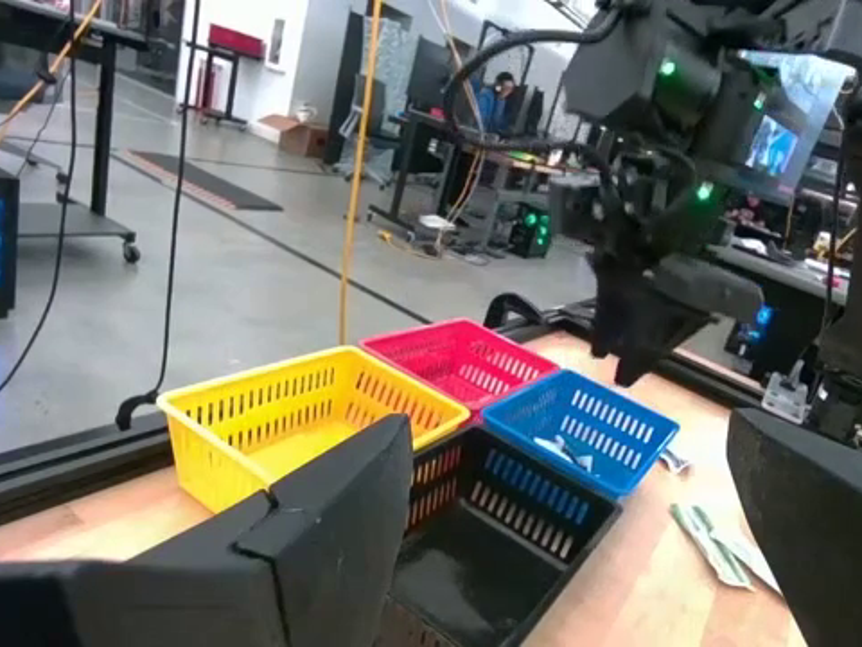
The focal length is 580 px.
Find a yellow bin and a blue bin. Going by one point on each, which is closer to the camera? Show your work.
Yellow bin: pixel (263, 419), depth ≈ 36.3 cm
Blue bin: pixel (609, 428), depth ≈ 49.9 cm
Compare the depths: 36.3 < 49.9
Closer: yellow bin
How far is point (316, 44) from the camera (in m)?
4.616
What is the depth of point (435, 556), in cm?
34.2
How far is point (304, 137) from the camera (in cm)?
481.4
